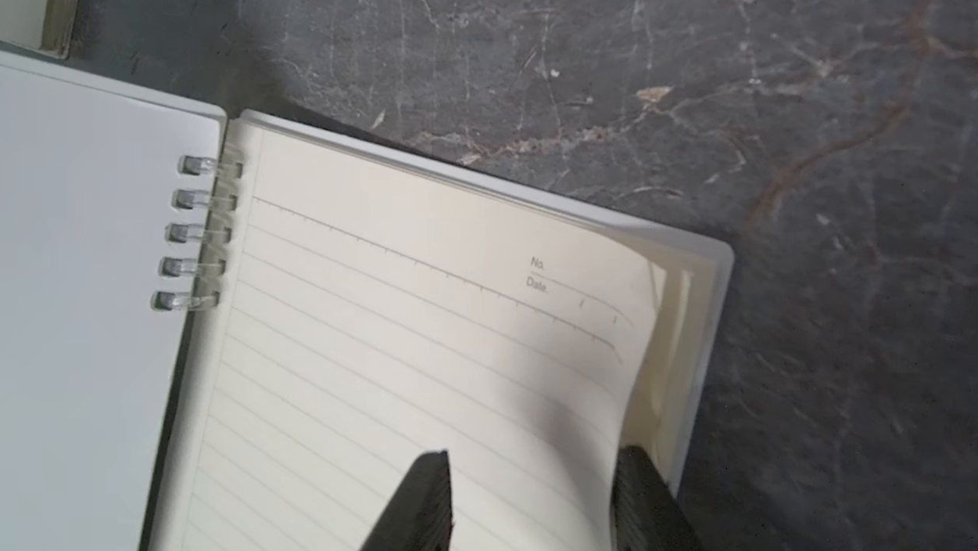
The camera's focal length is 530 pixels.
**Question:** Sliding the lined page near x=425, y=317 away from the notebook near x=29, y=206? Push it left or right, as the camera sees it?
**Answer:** right

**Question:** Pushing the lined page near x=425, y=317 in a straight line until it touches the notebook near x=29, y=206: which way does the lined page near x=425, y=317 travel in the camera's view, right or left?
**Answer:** left

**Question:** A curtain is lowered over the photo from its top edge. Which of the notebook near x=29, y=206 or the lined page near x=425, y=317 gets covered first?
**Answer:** the notebook

